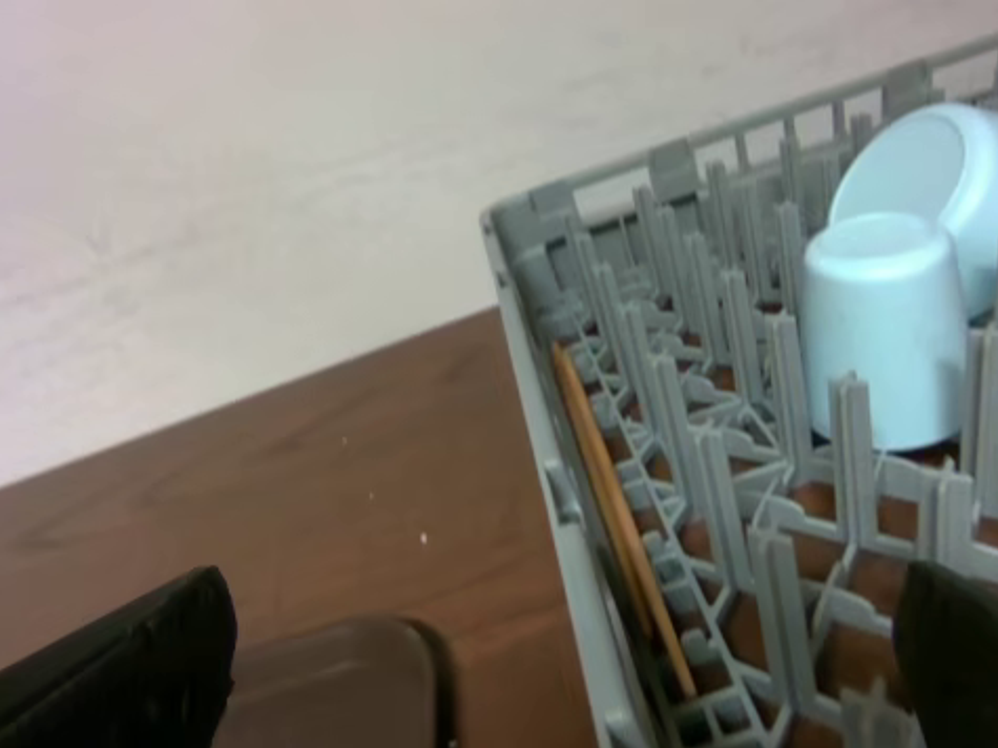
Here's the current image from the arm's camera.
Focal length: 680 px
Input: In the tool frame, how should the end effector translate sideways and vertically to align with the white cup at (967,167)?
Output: 19.1 cm to the right, 2.9 cm up
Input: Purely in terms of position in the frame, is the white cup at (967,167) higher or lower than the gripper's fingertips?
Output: higher
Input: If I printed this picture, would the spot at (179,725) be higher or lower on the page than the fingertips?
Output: lower
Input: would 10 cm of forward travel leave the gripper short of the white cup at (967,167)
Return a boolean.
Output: true
